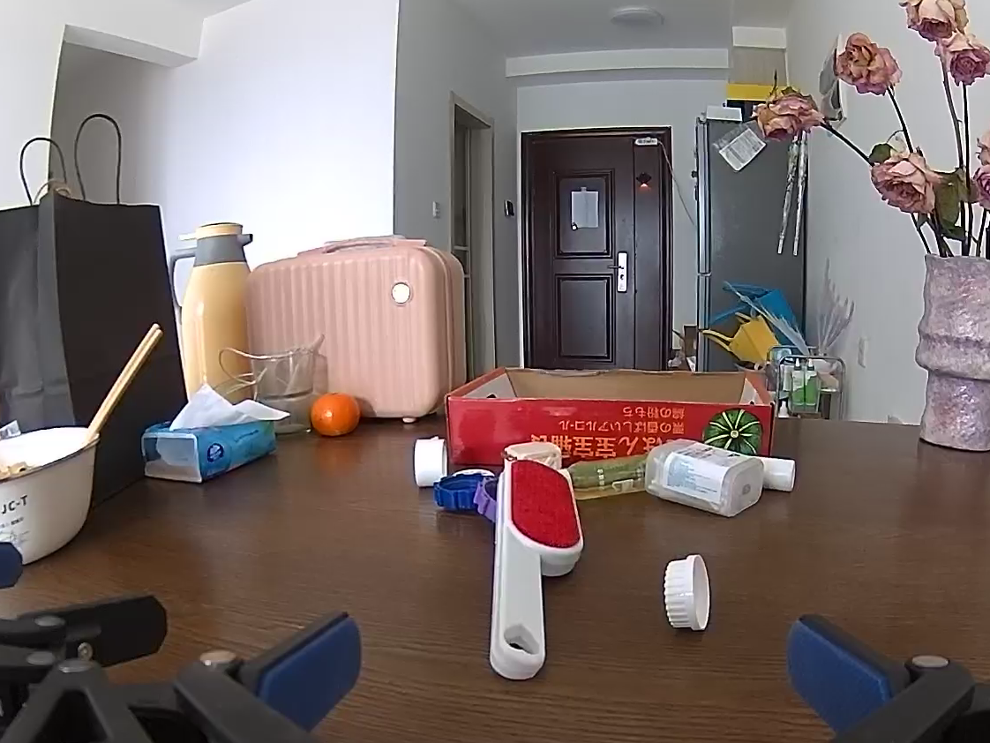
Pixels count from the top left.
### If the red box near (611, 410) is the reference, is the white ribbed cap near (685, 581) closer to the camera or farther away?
closer

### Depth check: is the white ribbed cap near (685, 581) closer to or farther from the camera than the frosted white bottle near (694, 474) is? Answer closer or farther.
closer

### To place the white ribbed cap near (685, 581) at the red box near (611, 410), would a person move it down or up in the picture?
up

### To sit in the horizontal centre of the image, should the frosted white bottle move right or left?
left

